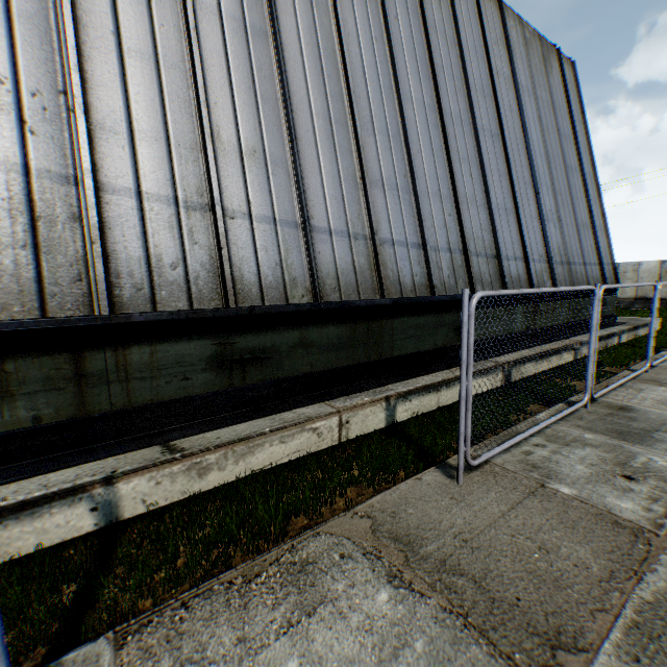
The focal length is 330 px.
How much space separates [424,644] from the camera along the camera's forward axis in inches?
83.8

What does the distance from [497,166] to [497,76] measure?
3.18 m

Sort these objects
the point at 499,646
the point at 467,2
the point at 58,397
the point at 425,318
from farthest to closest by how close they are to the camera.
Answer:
1. the point at 467,2
2. the point at 425,318
3. the point at 58,397
4. the point at 499,646

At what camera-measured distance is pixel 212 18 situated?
505cm

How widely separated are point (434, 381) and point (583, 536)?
3.28 meters

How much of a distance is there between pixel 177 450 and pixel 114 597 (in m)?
1.34

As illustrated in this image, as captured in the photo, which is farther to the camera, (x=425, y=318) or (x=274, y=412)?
(x=425, y=318)

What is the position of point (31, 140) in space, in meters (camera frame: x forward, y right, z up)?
(3.65, -3.30, 2.11)

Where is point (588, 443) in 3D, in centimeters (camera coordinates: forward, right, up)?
(470, 359, -155)

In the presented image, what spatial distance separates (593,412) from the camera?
19.0 ft

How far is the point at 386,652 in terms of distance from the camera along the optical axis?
6.85ft

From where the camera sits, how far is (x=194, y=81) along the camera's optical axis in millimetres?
4762

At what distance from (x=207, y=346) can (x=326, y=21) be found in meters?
6.63

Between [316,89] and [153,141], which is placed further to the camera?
[316,89]

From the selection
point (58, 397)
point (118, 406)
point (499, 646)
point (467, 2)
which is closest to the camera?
point (499, 646)

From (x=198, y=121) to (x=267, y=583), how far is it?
5564 millimetres

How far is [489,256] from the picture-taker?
8.54 meters

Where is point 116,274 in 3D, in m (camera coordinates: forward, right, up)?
(3.93, -2.56, 0.69)

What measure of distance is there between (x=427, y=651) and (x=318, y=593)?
0.82 m

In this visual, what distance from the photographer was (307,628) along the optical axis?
2.25 m

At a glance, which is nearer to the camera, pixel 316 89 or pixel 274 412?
pixel 274 412

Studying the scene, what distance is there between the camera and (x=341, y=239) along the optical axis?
5895mm

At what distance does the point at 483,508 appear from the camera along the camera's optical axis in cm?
341
